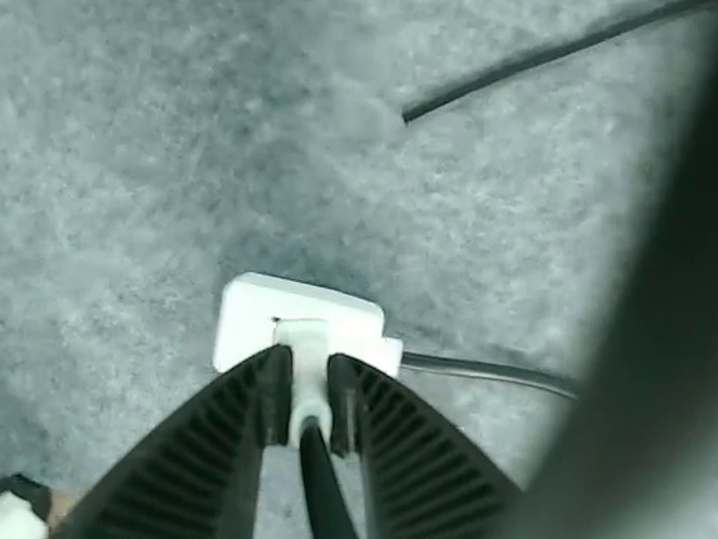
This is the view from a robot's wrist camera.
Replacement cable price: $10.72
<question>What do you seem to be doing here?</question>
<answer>I seem to be plugging a white connector into a white block, or pulling it out.</answer>
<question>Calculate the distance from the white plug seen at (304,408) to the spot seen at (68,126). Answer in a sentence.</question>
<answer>It's about 13.8cm.</answer>
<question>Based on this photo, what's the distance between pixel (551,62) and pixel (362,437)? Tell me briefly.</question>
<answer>~13.1cm</answer>
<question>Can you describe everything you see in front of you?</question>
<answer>My two dark ribbed fingers are holding a white connector with a black cable, right at a white block on a mottled grey surface. Another dark cable runs from the right side of the block, and a separate dark strand lies toward the top right. A big blurry dark shape covers much of the right side, and a small white and black item is partly visible in the bottom left corner.</answer>
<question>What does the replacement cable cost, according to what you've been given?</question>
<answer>It costs $10.72.</answer>
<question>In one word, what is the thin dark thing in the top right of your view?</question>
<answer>Cable</answer>
